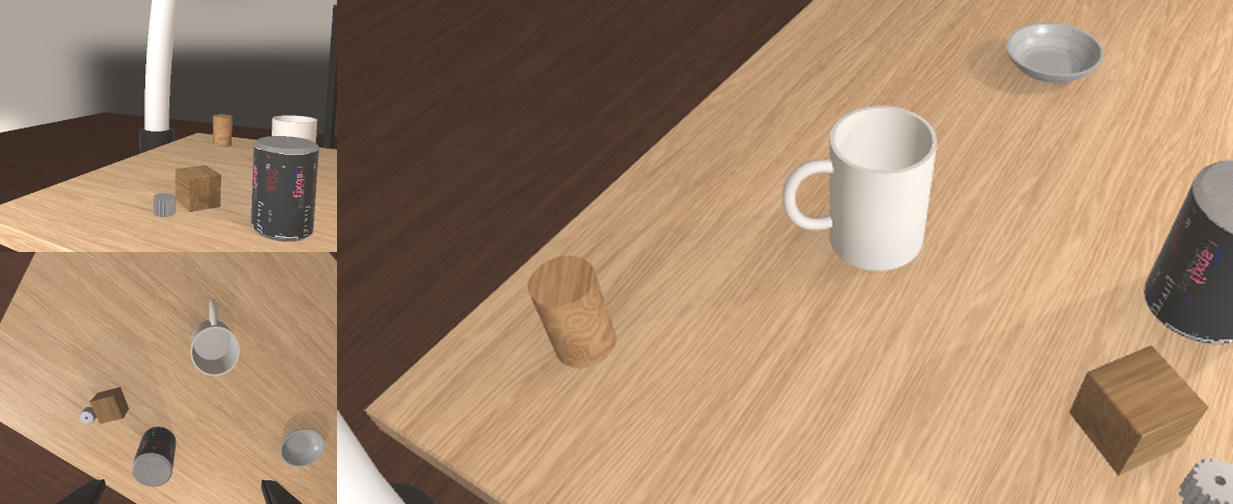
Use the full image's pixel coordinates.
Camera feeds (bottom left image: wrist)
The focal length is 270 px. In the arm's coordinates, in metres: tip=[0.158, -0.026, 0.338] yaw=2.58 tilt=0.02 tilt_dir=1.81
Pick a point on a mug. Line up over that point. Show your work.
Mug: at (214, 345)
Going straight down, the gripper lands at: (191, 358)
Offset right in the picture ≈ 0.041 m
Offset up in the picture ≈ 0.001 m
Picture right, in the arm's axes = (cos(yaw), sin(yaw)) = (cos(2.58), sin(2.58)) = (-0.846, 0.533)
Picture up, in the arm's axes = (-sin(yaw), cos(yaw)) = (-0.533, -0.846)
Move = offset right × picture right + offset up × picture up = 0.041 × (-0.846, 0.533) + 0.001 × (-0.533, -0.846) = (-0.035, 0.021) m
New position = tip + move = (0.158, -0.026) + (-0.035, 0.021) = (0.123, -0.005) m
Length of the move = √((-0.035)² + 0.021²) = 0.041 m
Lined up already (within 0.02 m)? 0.041 ≥ 0.02, so no
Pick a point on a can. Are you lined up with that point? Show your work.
Can: at (154, 456)
Going straight down, the gripper lands at: (191, 358)
Offset right in the picture ≈ -0.068 m
Offset up in the picture ≈ -0.170 m
Picture right, in the arm's axes = (cos(yaw), sin(yaw)) = (cos(2.58), sin(2.58)) = (-0.846, 0.533)
Picture up, in the arm's axes = (-sin(yaw), cos(yaw)) = (-0.533, -0.846)
Move = offset right × picture right + offset up × picture up = -0.068 × (-0.846, 0.533) + (-0.170) × (-0.533, -0.846) = (0.148, 0.108) m
New position = tip + move = (0.158, -0.026) + (0.148, 0.108) = (0.306, 0.082) m
Length of the move = √(0.148² + 0.108²) = 0.183 m
Lined up (within 0.02 m)? 0.183 ≥ 0.02, so no
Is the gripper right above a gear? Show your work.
Gear: at (87, 415)
Going straight down, the gripper lands at: (191, 358)
Offset right in the picture ≈ -0.209 m
Offset up in the picture ≈ -0.129 m
Picture right, in the arm's axes = (cos(yaw), sin(yaw)) = (cos(2.58), sin(2.58)) = (-0.846, 0.533)
Picture up, in the arm's axes = (-sin(yaw), cos(yaw)) = (-0.533, -0.846)
Move = offset right × picture right + offset up × picture up = -0.209 × (-0.846, 0.533) + (-0.129) × (-0.533, -0.846) = (0.246, -0.002) m
New position = tip + move = (0.158, -0.026) + (0.246, -0.002) = (0.404, -0.028) m
Length of the move = √(0.246² + (-0.002)²) = 0.246 m
Lined up (within 0.02 m)? 0.246 ≥ 0.02, so no
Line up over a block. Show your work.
Block: at (109, 405)
Going straight down, the gripper lands at: (191, 358)
Offset right in the picture ≈ -0.153 m
Offset up in the picture ≈ -0.097 m
Picture right, in the arm's axes = (cos(yaw), sin(yaw)) = (cos(2.58), sin(2.58)) = (-0.846, 0.533)
Picture up, in the arm's axes = (-sin(yaw), cos(yaw)) = (-0.533, -0.846)
Move = offset right × picture right + offset up × picture up = -0.153 × (-0.846, 0.533) + (-0.097) × (-0.533, -0.846) = (0.181, 0.001) m
New position = tip + move = (0.158, -0.026) + (0.181, 0.001) = (0.339, -0.025) m
Length of the move = √(0.181² + 0.001²) = 0.181 m
Lined up already (within 0.02 m)? 0.181 ≥ 0.02, so no
